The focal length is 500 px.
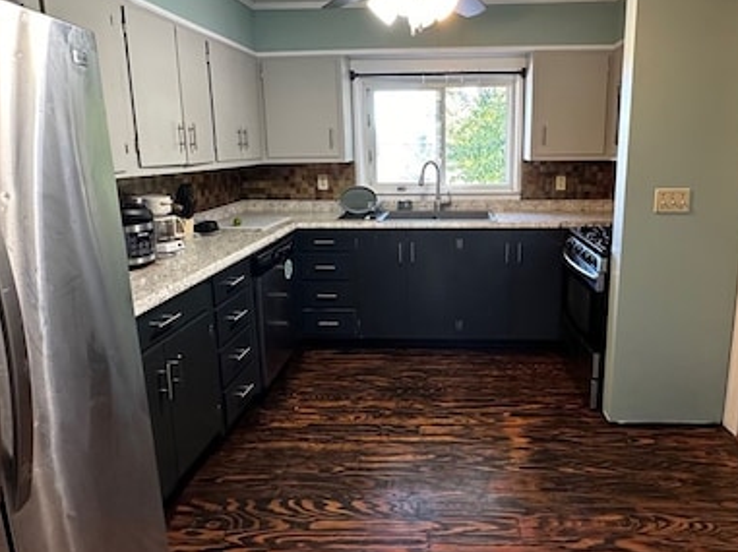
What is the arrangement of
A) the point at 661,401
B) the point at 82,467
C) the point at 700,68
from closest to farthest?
the point at 82,467 < the point at 700,68 < the point at 661,401

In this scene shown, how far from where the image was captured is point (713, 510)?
189cm

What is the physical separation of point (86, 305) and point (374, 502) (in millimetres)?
1371

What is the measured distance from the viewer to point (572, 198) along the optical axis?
11.9 ft

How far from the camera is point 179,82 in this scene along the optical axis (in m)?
2.65

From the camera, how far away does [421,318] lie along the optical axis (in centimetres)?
348

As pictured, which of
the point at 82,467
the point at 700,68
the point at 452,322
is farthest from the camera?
the point at 452,322

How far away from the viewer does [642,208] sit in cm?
219

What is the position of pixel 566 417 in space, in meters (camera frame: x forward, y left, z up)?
(2.59, -1.05, -0.73)

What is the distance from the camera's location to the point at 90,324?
4.16 feet

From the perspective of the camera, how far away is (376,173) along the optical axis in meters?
3.95

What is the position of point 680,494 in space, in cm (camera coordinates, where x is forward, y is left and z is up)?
(198, -128, -89)

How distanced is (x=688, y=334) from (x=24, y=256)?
256 cm

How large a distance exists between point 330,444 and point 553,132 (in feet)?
8.14

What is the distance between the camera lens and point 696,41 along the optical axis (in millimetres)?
1974

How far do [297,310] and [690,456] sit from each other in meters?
2.44

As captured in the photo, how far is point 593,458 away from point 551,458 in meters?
0.19

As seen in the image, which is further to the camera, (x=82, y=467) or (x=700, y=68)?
(x=700, y=68)

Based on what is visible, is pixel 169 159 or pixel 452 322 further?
pixel 452 322

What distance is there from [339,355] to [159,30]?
219 cm

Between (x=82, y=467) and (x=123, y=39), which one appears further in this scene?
(x=123, y=39)

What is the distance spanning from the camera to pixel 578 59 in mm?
3218

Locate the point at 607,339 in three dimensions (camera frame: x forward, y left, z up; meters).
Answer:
(2.50, -1.24, -0.33)
